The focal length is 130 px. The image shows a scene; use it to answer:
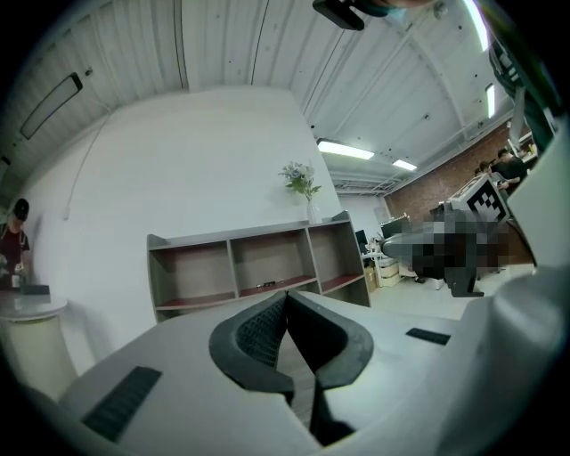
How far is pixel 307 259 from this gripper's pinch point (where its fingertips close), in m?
0.47

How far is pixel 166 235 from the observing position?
1.638 feet

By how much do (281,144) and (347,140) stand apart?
2.21m

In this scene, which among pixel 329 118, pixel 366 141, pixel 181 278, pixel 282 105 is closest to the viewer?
pixel 181 278

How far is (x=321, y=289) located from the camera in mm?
532

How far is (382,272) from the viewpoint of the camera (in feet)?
8.00

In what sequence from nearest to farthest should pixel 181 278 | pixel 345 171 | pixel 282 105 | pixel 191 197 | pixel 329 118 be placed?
pixel 181 278 < pixel 191 197 < pixel 282 105 < pixel 329 118 < pixel 345 171

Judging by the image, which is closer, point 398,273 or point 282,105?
point 282,105

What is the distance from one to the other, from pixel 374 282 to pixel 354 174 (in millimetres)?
2949

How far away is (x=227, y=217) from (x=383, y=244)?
603 mm

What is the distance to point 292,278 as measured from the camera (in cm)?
59.8

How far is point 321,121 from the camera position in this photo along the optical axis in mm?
1751

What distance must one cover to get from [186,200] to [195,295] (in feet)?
1.45

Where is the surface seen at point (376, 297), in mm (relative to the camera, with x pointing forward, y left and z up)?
(2071, -1731, -1320)

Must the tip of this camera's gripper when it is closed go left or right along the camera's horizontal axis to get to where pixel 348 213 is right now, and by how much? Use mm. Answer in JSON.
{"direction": "right", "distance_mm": 318}

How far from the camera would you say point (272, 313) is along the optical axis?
0.274ft

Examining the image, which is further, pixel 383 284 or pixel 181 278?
pixel 383 284

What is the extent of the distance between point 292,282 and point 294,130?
3.468 ft

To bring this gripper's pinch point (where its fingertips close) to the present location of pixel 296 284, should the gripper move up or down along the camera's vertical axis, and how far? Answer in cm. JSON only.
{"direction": "down", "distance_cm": 16.3}

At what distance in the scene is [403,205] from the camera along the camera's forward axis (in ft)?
14.47

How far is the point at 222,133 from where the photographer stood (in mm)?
731

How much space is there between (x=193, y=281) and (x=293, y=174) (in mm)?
623

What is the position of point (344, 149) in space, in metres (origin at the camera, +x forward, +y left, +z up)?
(1.813, -0.930, 1.211)

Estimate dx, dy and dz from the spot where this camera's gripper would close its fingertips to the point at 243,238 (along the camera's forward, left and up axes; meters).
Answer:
(0.382, 0.161, 0.011)

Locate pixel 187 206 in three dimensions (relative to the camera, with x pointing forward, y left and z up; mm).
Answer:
(563, 466, 101)

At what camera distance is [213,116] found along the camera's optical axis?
2.486ft

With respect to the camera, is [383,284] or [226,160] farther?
[383,284]
